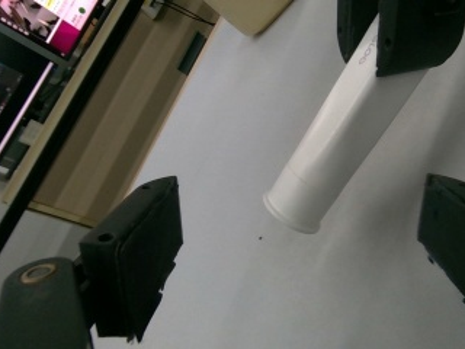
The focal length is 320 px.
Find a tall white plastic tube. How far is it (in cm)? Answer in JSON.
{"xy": [366, 98], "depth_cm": 10.5}
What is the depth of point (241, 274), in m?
0.198
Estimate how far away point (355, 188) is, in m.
0.162
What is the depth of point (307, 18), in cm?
27.8
